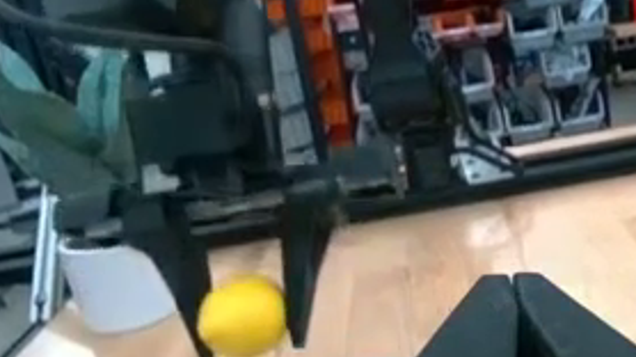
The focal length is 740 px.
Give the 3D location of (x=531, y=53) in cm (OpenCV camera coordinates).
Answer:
(65.8, -38.3, 222.4)

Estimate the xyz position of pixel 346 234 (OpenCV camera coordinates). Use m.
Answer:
(0.030, 0.053, 0.715)

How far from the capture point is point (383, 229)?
27.56 inches

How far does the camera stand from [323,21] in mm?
2606

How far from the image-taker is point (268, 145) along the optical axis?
397 mm

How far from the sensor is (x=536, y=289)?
9.6 cm

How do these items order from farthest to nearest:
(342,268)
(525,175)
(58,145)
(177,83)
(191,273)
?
(525,175) → (342,268) → (58,145) → (191,273) → (177,83)

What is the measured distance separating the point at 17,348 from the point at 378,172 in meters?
0.386

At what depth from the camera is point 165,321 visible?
2.040ft

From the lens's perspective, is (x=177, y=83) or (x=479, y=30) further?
(x=479, y=30)

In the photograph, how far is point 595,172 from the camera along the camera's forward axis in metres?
0.697

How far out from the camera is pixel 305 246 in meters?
0.390

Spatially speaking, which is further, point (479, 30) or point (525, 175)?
point (479, 30)

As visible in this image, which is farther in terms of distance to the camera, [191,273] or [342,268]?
[342,268]

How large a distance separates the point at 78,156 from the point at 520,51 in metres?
1.832

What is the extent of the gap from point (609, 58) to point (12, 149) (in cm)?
211.7

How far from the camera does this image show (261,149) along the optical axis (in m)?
0.394

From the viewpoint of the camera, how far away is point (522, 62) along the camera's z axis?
7.395ft

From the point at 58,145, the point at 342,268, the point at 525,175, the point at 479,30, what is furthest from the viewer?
the point at 479,30

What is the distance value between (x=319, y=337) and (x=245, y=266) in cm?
18.2

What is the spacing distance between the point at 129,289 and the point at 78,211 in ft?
0.718

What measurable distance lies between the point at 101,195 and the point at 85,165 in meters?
0.198

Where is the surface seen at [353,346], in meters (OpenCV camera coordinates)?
(0.026, 0.113, 0.508)
